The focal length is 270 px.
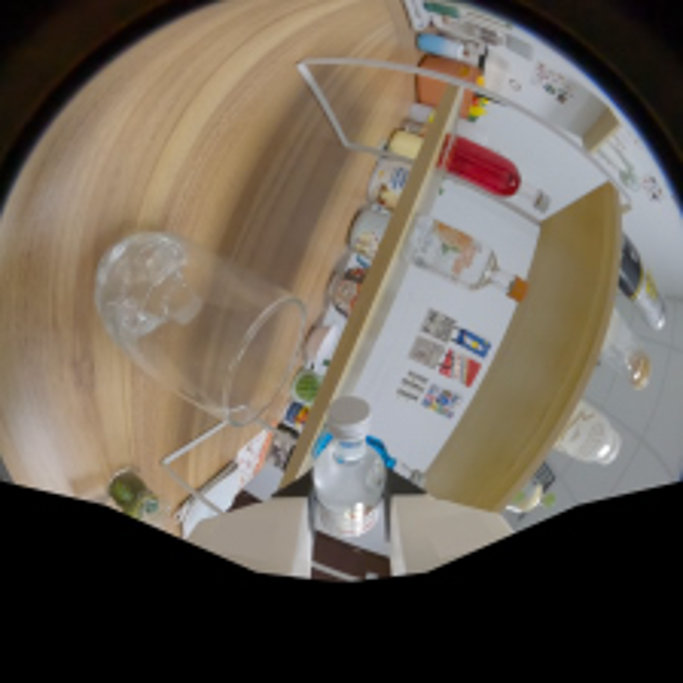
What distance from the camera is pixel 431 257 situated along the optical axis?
164 mm

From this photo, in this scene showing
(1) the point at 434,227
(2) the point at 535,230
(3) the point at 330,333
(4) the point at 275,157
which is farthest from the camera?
(2) the point at 535,230

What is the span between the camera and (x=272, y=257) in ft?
1.055

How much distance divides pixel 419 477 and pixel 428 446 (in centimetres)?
209.8

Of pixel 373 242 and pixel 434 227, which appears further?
pixel 373 242

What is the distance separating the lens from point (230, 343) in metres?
0.081

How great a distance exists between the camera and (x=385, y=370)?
203.8 centimetres

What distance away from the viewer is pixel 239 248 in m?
0.251

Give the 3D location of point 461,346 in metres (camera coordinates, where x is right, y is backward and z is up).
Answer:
(0.905, -1.868, -0.020)

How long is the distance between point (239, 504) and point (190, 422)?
9.149 ft

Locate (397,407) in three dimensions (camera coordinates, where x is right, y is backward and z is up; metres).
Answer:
(0.448, -2.055, -0.509)

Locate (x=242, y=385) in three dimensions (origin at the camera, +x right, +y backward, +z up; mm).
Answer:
(-51, -130, -22)

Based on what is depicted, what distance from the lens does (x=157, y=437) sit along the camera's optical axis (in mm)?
231

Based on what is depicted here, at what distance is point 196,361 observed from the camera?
0.270ft

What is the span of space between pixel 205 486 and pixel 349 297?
1.530 feet

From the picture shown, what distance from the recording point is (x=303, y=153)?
0.257m

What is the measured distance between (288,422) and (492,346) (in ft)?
5.621

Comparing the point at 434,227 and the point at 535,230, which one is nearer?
the point at 434,227

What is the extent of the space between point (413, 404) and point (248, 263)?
1951mm

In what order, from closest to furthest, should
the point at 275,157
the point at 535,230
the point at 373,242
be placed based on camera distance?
the point at 275,157 → the point at 373,242 → the point at 535,230

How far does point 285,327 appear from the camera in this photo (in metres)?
0.132

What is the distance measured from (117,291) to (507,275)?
9.37 inches

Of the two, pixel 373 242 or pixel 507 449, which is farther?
pixel 373 242
